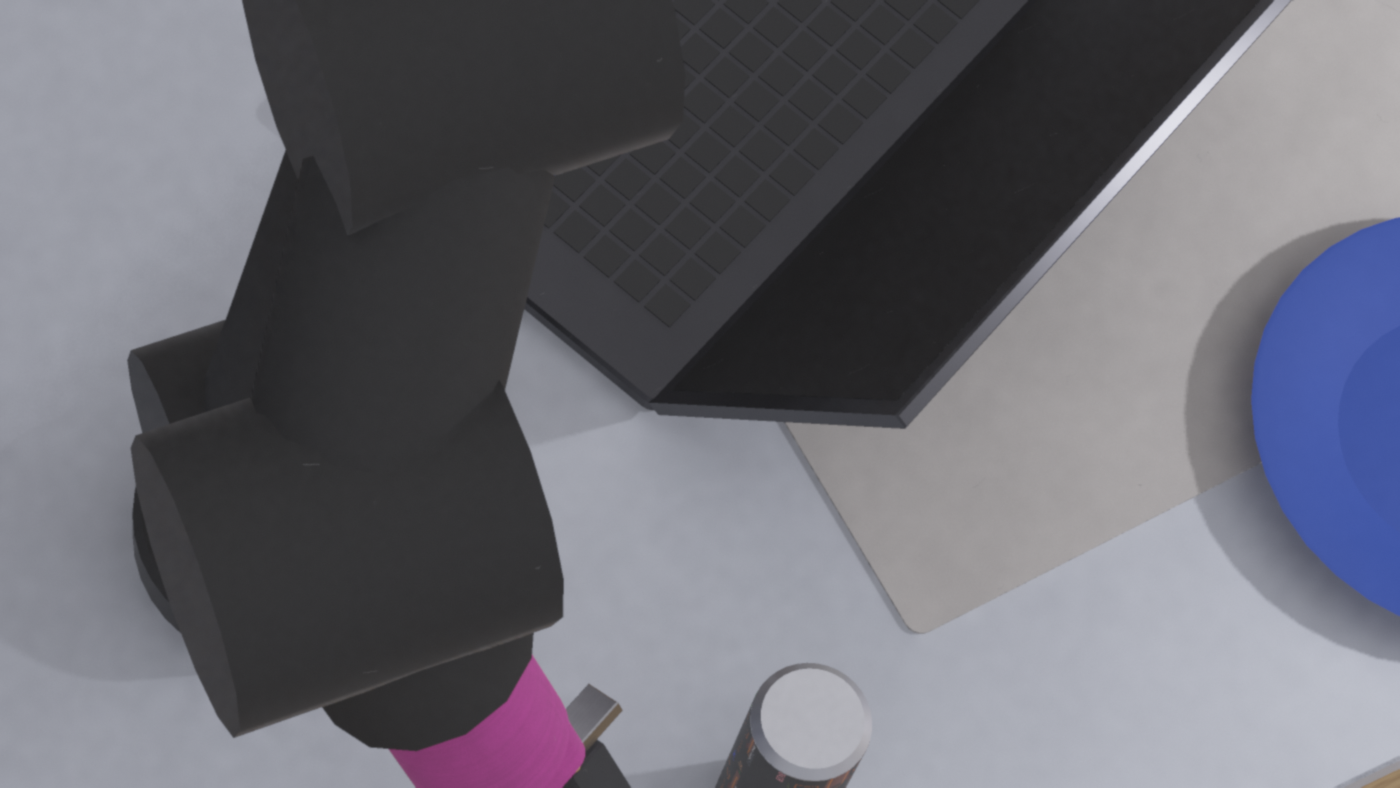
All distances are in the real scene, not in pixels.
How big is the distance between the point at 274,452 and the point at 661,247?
0.744m

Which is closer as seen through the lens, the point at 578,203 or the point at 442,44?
the point at 442,44

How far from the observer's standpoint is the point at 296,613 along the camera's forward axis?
121.1cm

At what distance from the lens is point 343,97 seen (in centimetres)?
116.7

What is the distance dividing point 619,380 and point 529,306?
5.6 centimetres

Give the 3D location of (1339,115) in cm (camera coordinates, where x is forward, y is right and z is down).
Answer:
(203.9, 32.1, -14.0)

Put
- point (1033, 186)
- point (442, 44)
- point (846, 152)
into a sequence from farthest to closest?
point (846, 152) > point (1033, 186) > point (442, 44)

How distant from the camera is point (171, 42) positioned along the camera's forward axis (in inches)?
77.74

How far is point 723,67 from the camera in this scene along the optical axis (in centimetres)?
199.3

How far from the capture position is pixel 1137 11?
193.3 centimetres

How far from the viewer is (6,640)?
1848 mm

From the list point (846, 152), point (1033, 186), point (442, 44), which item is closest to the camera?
point (442, 44)

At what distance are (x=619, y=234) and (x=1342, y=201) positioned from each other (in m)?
0.365

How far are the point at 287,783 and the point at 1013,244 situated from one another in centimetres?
40.8

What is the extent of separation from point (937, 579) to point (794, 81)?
0.262 meters

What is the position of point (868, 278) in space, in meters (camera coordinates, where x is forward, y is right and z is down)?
(1.878, 0.078, -0.053)

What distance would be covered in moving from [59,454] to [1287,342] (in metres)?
0.589

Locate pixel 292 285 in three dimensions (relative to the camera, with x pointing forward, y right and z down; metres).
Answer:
(1.224, -0.123, -0.033)

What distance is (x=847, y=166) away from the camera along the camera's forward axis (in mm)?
1982

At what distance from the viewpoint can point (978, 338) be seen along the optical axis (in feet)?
5.798

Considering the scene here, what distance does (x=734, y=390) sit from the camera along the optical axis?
1870 mm

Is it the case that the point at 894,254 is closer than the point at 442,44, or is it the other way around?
the point at 442,44

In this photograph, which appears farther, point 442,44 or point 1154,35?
point 1154,35
